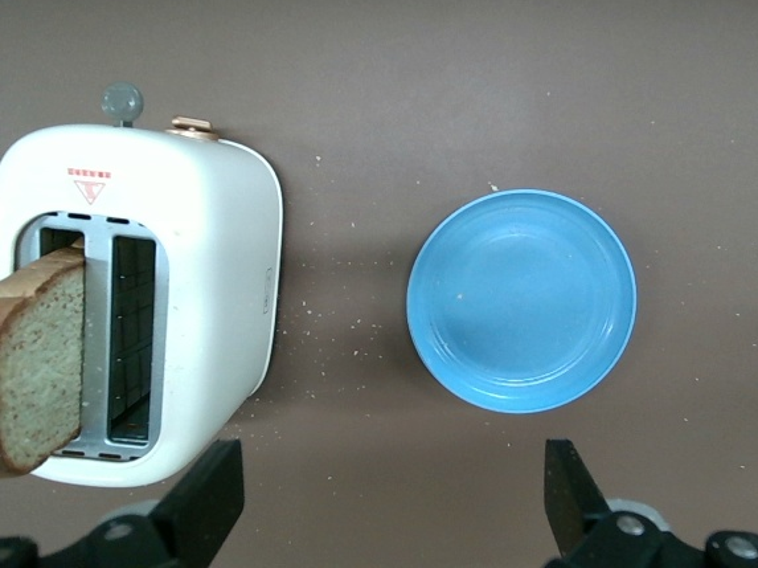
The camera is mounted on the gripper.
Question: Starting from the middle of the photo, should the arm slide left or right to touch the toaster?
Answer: left

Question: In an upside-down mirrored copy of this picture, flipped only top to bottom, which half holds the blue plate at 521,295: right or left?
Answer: right

